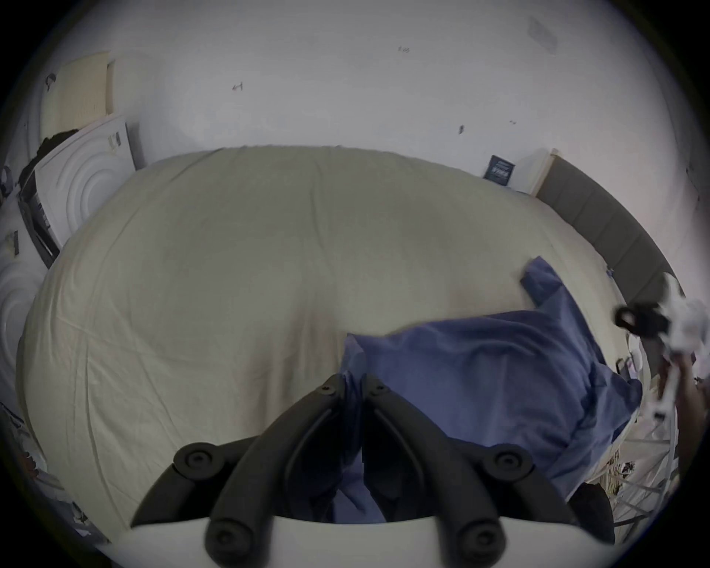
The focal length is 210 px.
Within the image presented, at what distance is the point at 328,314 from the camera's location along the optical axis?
0.725 ft

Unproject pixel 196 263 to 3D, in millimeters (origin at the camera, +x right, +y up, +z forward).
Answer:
(-219, 30, 236)

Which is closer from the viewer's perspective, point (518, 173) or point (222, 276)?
point (222, 276)

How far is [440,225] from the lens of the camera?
1.239ft

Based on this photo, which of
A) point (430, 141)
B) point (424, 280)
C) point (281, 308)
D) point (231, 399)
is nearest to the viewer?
point (231, 399)

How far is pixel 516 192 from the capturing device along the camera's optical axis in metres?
0.79

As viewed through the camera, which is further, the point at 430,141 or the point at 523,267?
the point at 430,141

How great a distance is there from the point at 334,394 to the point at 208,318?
18.8 centimetres

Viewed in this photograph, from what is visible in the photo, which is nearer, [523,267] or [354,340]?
[354,340]

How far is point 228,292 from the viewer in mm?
218

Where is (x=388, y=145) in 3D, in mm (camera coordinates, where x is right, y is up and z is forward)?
(140, 600, 771)

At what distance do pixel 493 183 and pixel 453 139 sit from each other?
0.28 meters

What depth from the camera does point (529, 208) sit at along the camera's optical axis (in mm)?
647

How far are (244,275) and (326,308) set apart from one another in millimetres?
113

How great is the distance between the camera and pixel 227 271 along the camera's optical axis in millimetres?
237

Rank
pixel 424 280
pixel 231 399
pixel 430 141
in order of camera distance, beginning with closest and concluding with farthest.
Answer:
pixel 231 399 → pixel 424 280 → pixel 430 141

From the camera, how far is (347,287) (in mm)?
248

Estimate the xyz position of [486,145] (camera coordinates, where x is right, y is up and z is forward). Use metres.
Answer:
(0.638, 0.678, 0.743)

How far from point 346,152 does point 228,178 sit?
1.351 feet

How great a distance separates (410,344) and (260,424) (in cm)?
15.7

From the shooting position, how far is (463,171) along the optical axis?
850 millimetres

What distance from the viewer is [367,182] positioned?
18.04 inches

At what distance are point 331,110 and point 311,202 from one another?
0.61 metres
